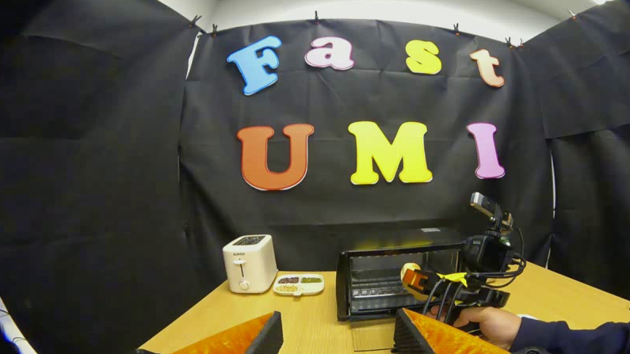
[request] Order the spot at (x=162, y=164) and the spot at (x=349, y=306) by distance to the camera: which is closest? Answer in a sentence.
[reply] The nearer to the camera, of the spot at (x=162, y=164) and the spot at (x=349, y=306), is the spot at (x=349, y=306).
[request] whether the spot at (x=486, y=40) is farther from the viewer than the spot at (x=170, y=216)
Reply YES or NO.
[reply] YES
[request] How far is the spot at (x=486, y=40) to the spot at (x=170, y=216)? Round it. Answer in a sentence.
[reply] The estimated distance from the spot at (x=170, y=216) to the spot at (x=486, y=40) is 196 cm.
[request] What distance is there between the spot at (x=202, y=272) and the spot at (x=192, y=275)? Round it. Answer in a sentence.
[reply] The spot at (x=202, y=272) and the spot at (x=192, y=275) are 5 cm apart.
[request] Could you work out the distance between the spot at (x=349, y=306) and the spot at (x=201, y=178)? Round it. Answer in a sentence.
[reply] Taking depth into account, the spot at (x=349, y=306) and the spot at (x=201, y=178) are 82 cm apart.
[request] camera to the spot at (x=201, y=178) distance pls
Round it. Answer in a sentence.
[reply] From where the picture was taken, the spot at (x=201, y=178) is about 100 cm away.
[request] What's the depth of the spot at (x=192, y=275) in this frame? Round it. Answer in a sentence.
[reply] By my estimate, the spot at (x=192, y=275) is 93 cm from the camera.
